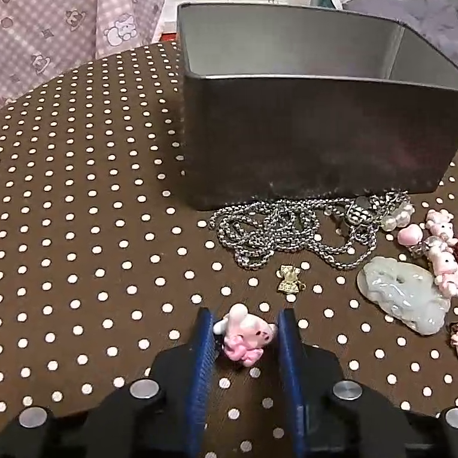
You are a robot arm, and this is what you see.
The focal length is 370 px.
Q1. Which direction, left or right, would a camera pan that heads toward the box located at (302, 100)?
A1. Right.

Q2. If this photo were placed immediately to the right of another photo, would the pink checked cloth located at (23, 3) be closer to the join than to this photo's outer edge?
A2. Yes.

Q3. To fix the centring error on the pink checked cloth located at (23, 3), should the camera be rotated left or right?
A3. Left.

